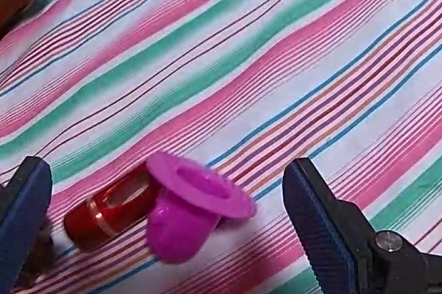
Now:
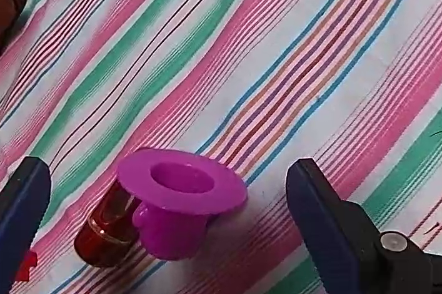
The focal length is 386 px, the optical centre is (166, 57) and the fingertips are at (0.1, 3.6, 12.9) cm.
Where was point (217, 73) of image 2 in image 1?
[240, 100]
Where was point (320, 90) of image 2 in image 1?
[331, 134]
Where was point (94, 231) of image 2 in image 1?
[91, 213]
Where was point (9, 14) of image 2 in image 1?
out of view
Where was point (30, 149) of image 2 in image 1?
[25, 128]
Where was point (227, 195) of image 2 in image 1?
[240, 205]
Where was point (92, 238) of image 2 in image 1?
[85, 220]
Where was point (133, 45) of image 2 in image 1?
[159, 56]
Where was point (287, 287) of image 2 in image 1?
out of view
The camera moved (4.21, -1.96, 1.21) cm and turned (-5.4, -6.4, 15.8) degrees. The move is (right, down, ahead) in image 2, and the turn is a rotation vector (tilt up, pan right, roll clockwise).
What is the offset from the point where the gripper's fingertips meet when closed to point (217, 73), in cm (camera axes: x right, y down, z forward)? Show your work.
In image 1: (240, 100)
Lens distortion: small
Corrected for the turn = (240, 100) rotated by (5.4, 6.4, -15.8) degrees = (289, 36)
Parallax in x = 289 − 217 = 72 px
Pixels from centre = 289 − 166 = 123 px
Depth = (focal length × move right − pixels from centre × move ahead) / parallax = (386 × 4.21 − 123 × 1.21) / 72 = (1625.06 − 148.83) / 72 = 1476.23 / 72 = 20.5 cm
Right of the camera = (x − centre x) × depth / focal length = (217 − 166) × 20.5 / 386 = 2.7 cm
Down from the camera = (y − centre y) × depth / focal length = (73 − 57) × 20.5 / 386 = 0.8 cm
Offset = (right, down, depth) − fingertips = (2.7, 0.8, 20.5) − (0.1, 3.6, 12.9) = (2.6, -2.8, 7.6) cm
Between the fingers? no
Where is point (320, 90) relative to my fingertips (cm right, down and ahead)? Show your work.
In image 1: (331, 134)
Lens distortion: too large to triangulate
Depth ≈ 16.4 cm
Right of the camera ≈ 7.0 cm
Down from the camera ≈ 1.5 cm
Offset = (right, down, depth) − fingertips = (7.0, 1.5, 16.4) − (0.1, 3.6, 12.9) = (6.9, -2.1, 3.5) cm
Between the fingers? no
